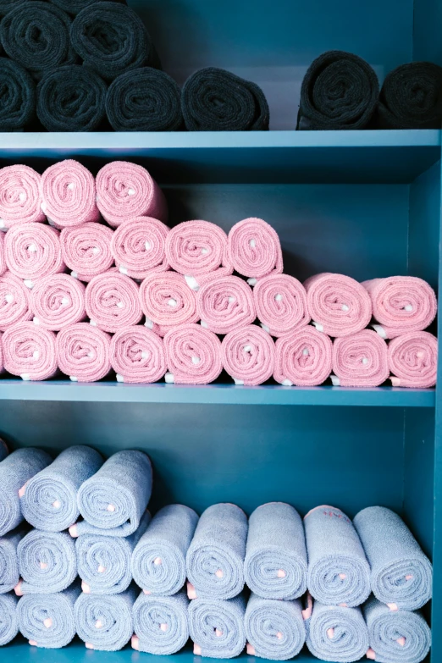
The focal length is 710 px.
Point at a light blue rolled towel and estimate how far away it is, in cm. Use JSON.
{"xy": [395, 559], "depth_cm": 114.4}
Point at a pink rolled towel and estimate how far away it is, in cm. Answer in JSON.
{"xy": [401, 305], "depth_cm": 115.6}
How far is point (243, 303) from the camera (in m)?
1.17
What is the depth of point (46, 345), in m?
1.21
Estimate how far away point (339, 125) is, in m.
1.14
